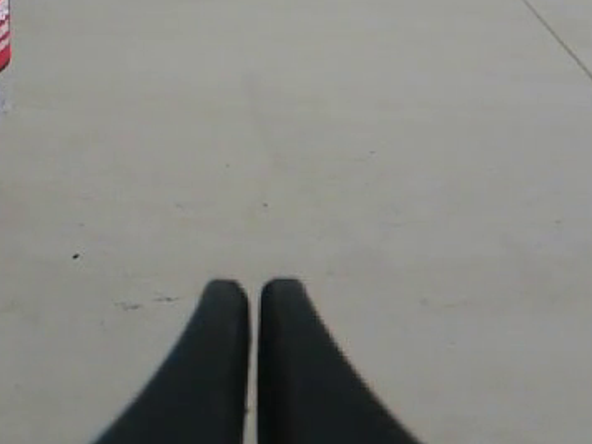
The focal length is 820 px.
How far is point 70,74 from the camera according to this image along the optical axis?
464mm

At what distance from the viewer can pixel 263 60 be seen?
0.509 m

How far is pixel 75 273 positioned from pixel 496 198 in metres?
0.219

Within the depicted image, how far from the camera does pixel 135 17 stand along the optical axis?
0.526 metres

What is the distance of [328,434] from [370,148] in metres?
0.380

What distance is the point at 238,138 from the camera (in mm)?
441

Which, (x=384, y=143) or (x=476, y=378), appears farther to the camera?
(x=384, y=143)

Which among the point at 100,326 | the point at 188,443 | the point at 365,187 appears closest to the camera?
the point at 188,443

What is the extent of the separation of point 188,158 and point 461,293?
0.151m

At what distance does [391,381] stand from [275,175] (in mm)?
131

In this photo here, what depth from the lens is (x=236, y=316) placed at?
10.6 cm

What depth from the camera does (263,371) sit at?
0.110 metres

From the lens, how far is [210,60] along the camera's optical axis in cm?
49.9

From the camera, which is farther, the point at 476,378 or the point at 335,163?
the point at 335,163

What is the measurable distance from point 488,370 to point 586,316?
0.063 m

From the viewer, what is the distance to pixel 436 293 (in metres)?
0.377

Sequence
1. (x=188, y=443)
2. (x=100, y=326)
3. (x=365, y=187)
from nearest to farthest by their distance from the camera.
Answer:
(x=188, y=443) → (x=100, y=326) → (x=365, y=187)

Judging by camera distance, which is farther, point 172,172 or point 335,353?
point 172,172

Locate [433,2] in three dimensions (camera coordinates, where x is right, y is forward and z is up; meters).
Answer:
(0.105, 0.613, 0.167)

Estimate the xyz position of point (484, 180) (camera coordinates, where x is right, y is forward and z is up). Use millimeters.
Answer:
(102, 447, 23)

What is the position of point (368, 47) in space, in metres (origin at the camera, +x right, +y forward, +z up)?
(0.049, 0.543, 0.117)

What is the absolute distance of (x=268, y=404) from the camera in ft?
0.355

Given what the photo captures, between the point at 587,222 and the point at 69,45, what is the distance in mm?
312
